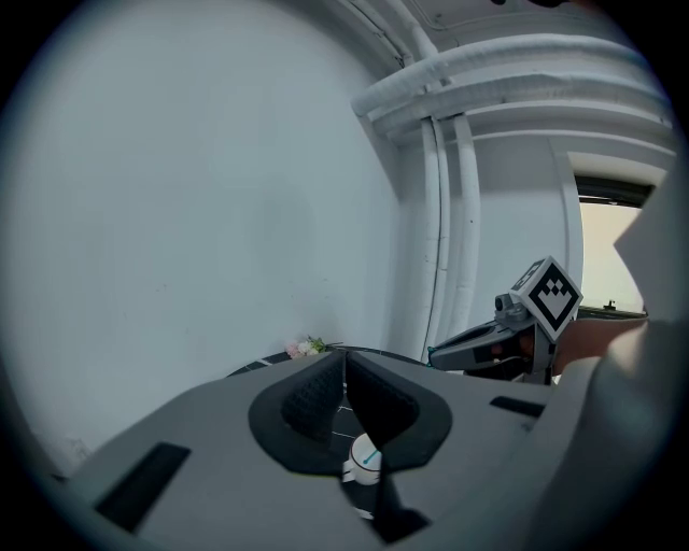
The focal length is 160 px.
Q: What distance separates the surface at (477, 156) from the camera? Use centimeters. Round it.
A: 72 cm
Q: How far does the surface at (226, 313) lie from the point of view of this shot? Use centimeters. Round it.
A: 46 cm
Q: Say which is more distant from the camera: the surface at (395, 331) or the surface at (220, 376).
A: The surface at (395, 331)
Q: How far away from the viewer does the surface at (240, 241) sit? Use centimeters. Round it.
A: 48 cm
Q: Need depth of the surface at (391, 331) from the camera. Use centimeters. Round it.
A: 119 cm
